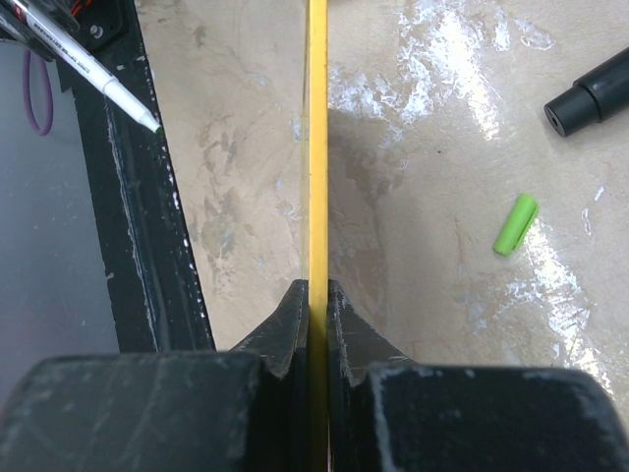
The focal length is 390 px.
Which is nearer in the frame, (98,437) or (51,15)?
(98,437)

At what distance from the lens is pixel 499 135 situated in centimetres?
27.0

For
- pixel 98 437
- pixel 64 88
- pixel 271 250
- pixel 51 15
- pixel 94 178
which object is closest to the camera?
pixel 98 437

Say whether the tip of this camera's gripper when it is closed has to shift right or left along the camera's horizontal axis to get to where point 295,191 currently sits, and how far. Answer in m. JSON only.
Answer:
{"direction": "left", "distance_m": 0.022}

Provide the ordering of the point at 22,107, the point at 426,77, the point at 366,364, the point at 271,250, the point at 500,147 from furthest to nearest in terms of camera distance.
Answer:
1. the point at 22,107
2. the point at 271,250
3. the point at 426,77
4. the point at 500,147
5. the point at 366,364

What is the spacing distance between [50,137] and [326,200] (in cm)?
49.1

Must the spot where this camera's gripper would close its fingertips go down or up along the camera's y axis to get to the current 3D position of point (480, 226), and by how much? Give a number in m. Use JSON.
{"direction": "up", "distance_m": 0.029}

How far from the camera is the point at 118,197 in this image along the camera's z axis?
16.14 inches

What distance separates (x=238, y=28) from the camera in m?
0.37

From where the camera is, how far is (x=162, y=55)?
0.41 metres

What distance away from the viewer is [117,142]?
1.367 feet

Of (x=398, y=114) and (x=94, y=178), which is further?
(x=94, y=178)

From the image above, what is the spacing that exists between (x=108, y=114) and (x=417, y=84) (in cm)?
33.6

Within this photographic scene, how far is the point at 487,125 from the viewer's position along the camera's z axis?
273 millimetres

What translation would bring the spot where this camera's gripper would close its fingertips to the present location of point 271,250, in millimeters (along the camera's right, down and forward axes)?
(-43, -11, 189)

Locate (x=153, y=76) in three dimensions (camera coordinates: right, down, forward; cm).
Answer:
(-18.0, -17.7, 40.8)

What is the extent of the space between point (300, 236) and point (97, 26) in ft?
1.16

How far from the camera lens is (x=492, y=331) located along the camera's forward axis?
0.26 m

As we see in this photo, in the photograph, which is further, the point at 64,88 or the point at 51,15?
the point at 64,88

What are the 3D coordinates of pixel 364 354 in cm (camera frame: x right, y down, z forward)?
(0.8, 2.3, 7.8)

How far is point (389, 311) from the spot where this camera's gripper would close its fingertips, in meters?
0.16

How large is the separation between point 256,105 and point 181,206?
0.12 meters

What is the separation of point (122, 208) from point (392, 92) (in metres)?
0.30

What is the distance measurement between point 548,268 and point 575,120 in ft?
0.31

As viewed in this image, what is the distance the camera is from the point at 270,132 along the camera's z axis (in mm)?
346

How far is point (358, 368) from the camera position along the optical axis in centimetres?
6.9

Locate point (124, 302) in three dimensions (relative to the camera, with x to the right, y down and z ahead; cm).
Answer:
(-20.5, 6.2, 39.7)
